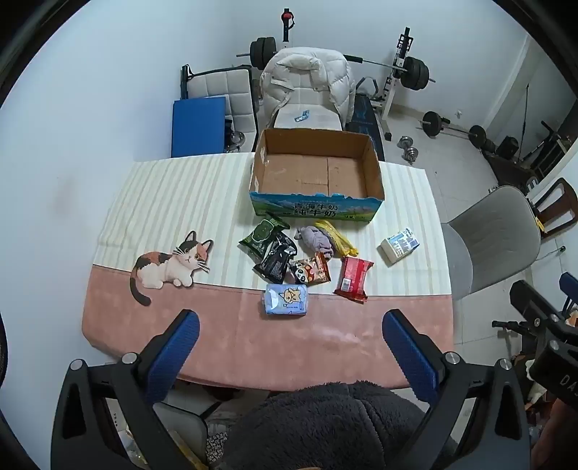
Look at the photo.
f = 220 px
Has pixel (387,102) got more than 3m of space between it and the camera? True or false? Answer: False.
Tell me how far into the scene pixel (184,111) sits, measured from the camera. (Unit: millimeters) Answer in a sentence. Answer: Pixel (184,111) lies at roughly 929mm from the camera.
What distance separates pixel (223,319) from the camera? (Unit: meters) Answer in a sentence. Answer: The distance from the camera to pixel (223,319) is 0.489m.
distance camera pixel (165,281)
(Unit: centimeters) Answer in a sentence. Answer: Seen from the camera, pixel (165,281) lies at a depth of 52.4cm.
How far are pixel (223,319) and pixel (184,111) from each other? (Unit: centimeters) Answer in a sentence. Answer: The straight-line distance between pixel (223,319) and pixel (184,111) is 106.4cm.
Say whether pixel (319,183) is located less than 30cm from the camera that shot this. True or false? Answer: False.
